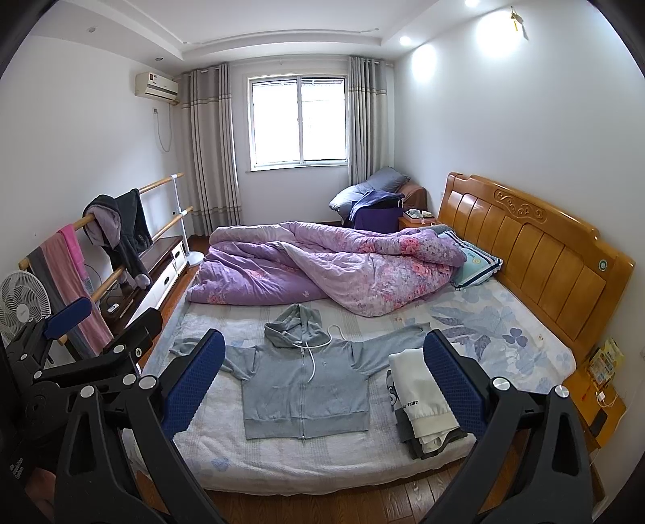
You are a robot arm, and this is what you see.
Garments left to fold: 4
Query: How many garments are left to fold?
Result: 4 garments
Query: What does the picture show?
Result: A bedroom where two dark robot grippers with blue pads face a bed with clothes laid on it and a bunched-up quilt.
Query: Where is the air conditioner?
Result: It is high on the left wall, next to the curtain.
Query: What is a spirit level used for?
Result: It is used to check whether a surface is level or upright.
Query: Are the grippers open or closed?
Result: Both are open.
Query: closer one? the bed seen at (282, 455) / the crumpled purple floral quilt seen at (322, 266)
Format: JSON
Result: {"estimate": "bed"}
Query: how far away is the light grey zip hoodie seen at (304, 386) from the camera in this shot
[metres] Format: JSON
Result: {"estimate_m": 0.88}
